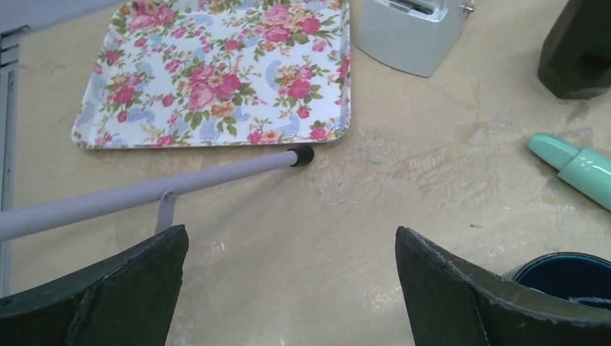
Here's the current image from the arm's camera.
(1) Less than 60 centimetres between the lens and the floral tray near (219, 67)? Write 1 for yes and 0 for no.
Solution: 1
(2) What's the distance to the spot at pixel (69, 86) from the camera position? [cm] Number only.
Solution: 42.6
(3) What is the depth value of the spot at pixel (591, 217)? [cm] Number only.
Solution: 28.6
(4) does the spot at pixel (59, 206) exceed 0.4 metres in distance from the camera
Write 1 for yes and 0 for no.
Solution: 0
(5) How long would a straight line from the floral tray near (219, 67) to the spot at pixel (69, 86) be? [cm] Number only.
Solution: 18.9
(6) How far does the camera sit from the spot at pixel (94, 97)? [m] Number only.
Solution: 0.400
